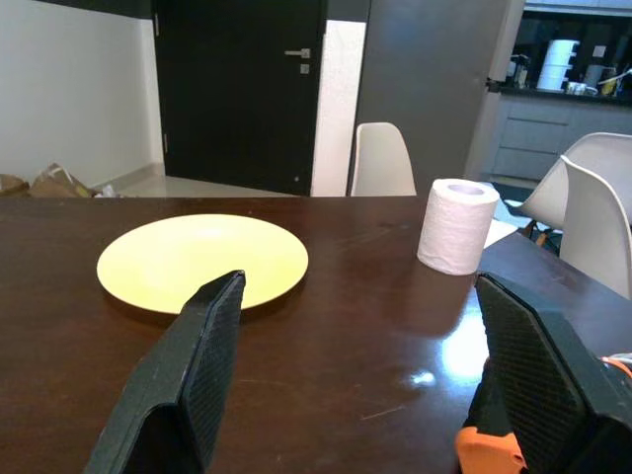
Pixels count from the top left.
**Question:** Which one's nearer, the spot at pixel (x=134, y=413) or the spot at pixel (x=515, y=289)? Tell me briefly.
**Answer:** The spot at pixel (x=134, y=413), I think.

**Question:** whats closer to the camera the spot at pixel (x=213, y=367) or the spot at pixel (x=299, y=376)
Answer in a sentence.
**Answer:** That's the spot at pixel (x=213, y=367).

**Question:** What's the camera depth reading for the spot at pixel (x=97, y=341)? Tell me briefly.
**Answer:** Close to 0.318 meters.

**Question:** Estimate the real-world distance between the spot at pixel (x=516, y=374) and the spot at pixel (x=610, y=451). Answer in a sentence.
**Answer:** They're about 0.022 meters apart.

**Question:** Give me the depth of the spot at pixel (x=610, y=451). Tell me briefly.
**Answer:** Approximately 0.063 meters.

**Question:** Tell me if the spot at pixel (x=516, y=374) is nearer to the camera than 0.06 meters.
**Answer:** no

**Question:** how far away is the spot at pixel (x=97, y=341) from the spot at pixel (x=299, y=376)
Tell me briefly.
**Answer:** roughly 0.167 meters

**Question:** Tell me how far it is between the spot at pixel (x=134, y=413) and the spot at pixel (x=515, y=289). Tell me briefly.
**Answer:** Around 0.082 meters.

